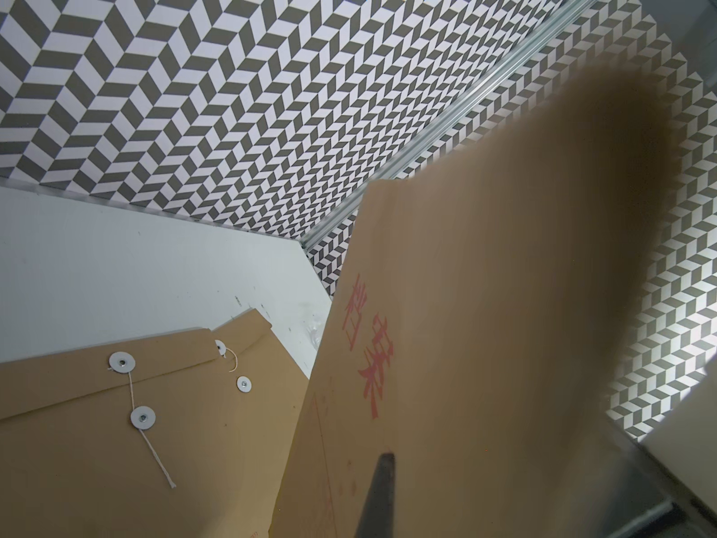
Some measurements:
From the lens, the point at (140,70) is about 0.377 m away.
Measured from the camera, the closer of the point at (255,457) and the point at (28,464) is the point at (28,464).
Of the point at (259,39) and the point at (713,120), the lower depth value goes to the point at (259,39).
